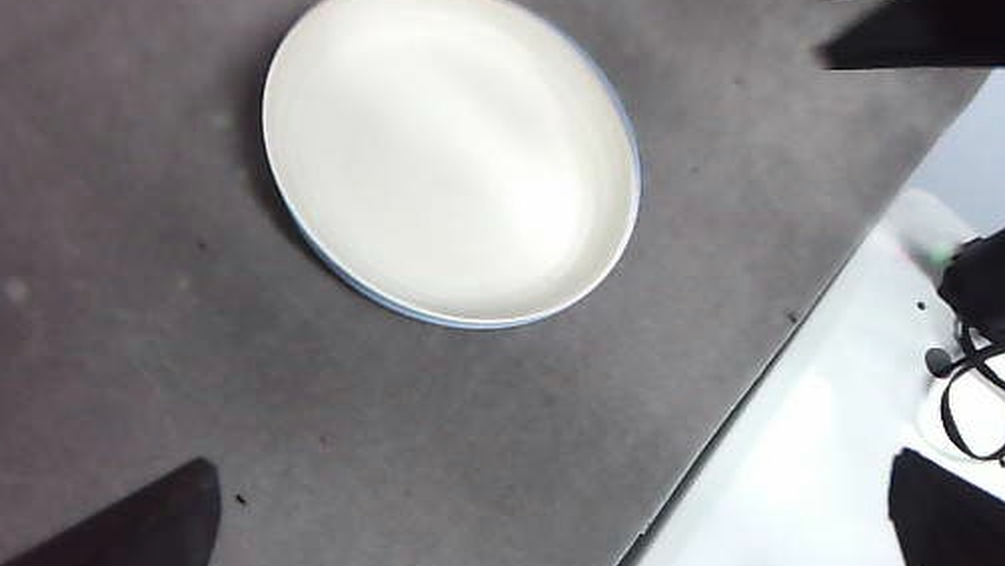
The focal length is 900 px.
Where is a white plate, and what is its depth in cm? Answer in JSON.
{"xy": [448, 151], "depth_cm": 50.1}
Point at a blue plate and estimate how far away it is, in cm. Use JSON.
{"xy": [352, 279], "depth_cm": 44.2}
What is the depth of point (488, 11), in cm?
53.1
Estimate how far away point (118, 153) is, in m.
0.44
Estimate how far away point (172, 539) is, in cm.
10.9
